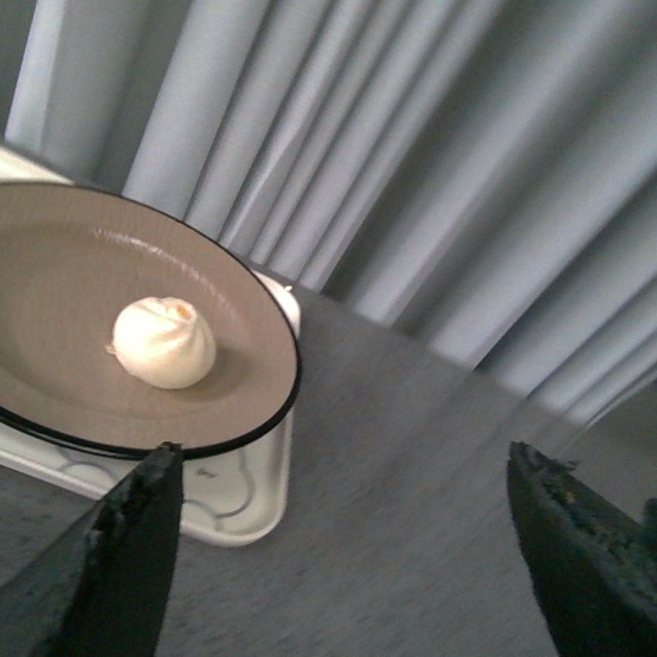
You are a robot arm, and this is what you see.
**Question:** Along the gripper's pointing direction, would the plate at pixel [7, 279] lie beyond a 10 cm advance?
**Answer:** yes

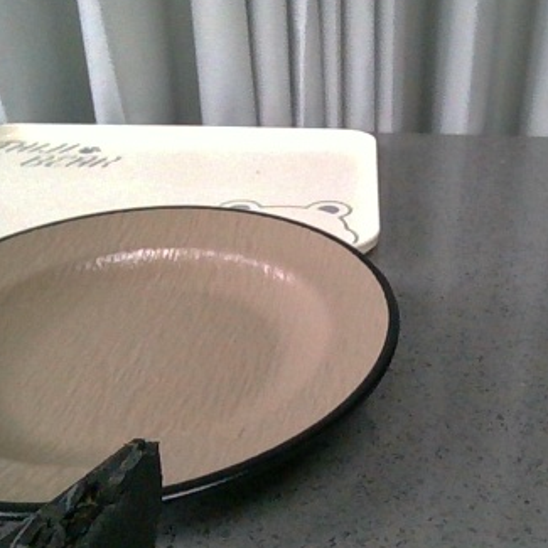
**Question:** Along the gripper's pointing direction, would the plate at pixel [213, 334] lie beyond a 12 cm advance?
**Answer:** yes

